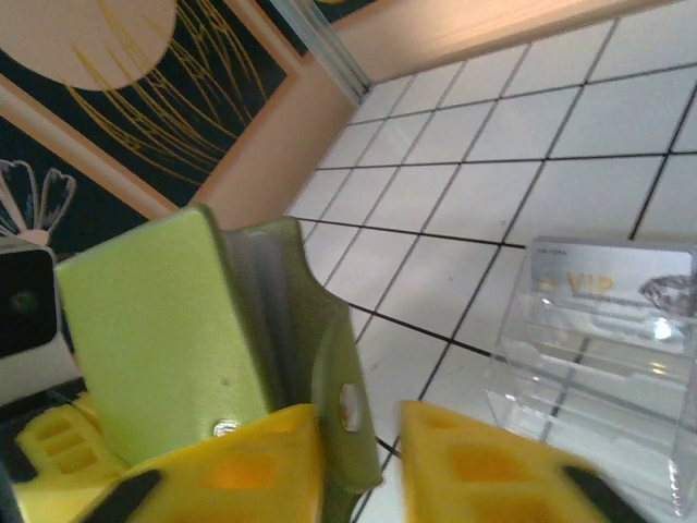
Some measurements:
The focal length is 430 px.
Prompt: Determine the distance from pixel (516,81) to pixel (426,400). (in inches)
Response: Around 15.5 in.

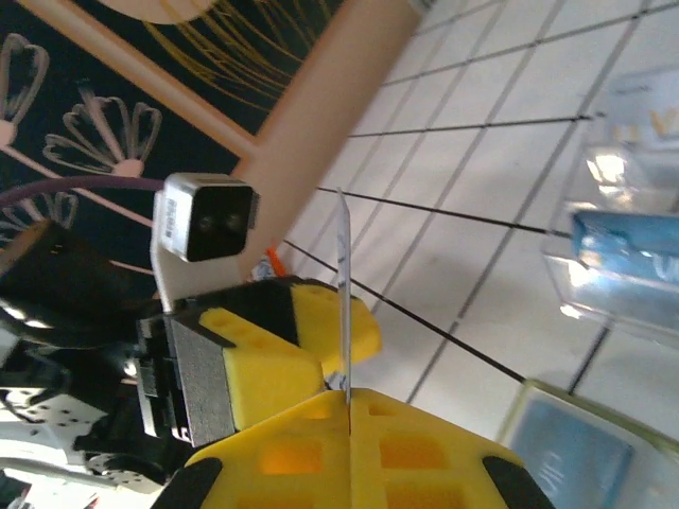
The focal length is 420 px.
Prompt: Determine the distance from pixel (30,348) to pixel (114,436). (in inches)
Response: Around 5.5 in.

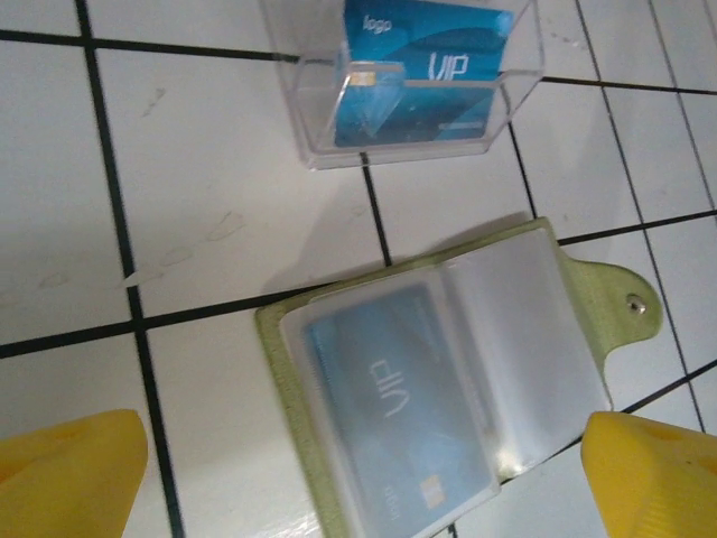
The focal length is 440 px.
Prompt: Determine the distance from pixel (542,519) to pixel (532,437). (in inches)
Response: Around 1.7 in.

